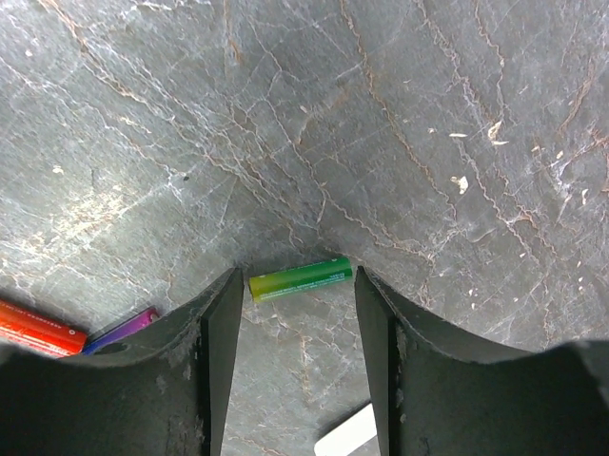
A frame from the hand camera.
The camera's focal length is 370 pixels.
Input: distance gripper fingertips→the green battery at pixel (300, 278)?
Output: Something like 0.7 cm.
